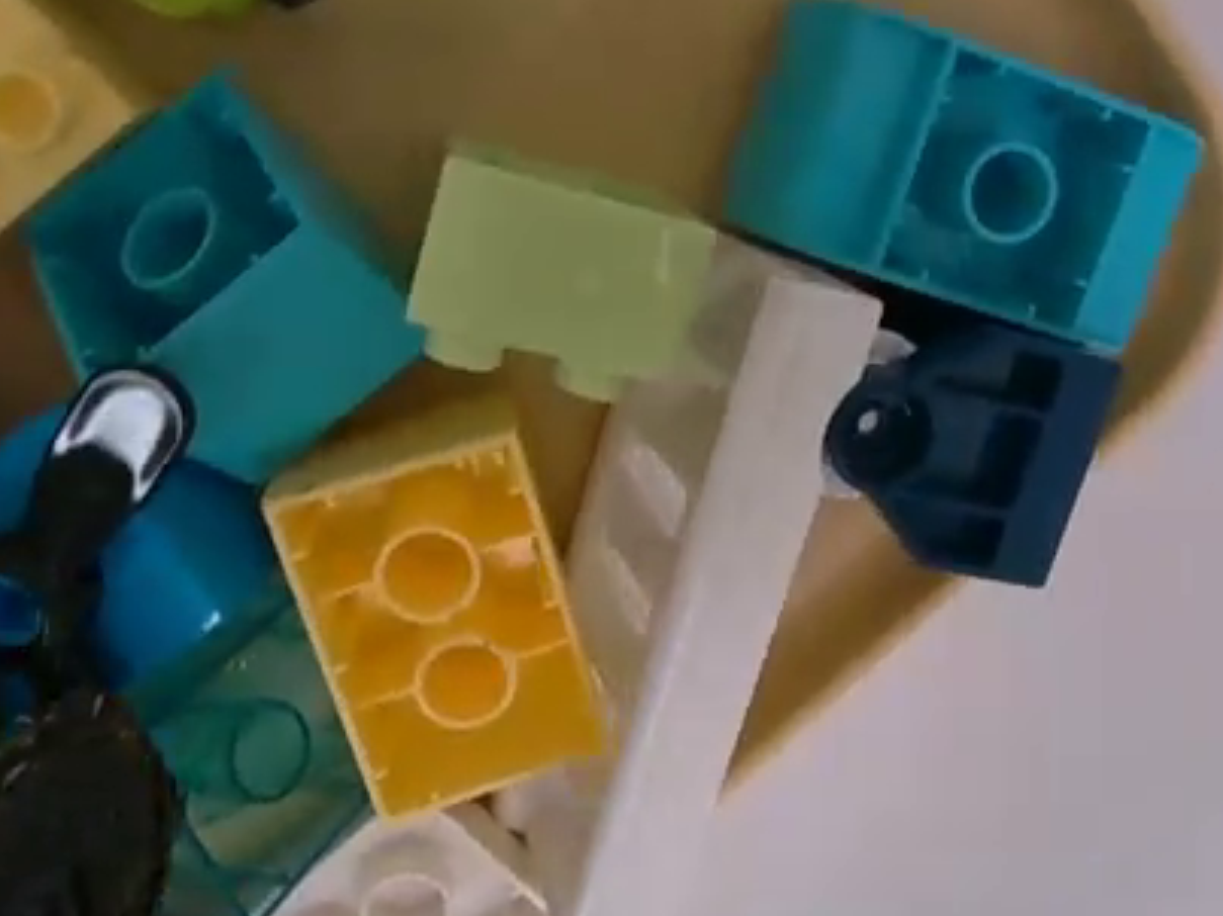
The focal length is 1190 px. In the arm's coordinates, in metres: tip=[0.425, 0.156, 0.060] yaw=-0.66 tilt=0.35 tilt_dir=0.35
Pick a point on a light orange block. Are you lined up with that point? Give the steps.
Light orange block: at (408, 529)
Where the gripper would land: (593, 495)
Offset right in the image ≈ -0.025 m
Offset up in the image ≈ 0.001 m
Image right, in the arm's axes = (cos(yaw), sin(yaw)) = (cos(-0.66), sin(-0.66)) = (0.790, -0.613)
Image up, in the arm's axes = (-sin(yaw), cos(yaw)) = (0.613, 0.790)
Move = offset right × image right + offset up × image up = -0.025 × (0.790, -0.613) + 0.001 × (0.613, 0.790) = (-0.019, 0.016) m
Target = tip + move = (0.425, 0.156) + (-0.019, 0.016) = (0.406, 0.172) m
Distance to move = √((-0.019)² + 0.016²) = 0.025 m
Lined up (within 0.02 m)? 0.025 ≥ 0.02, so no
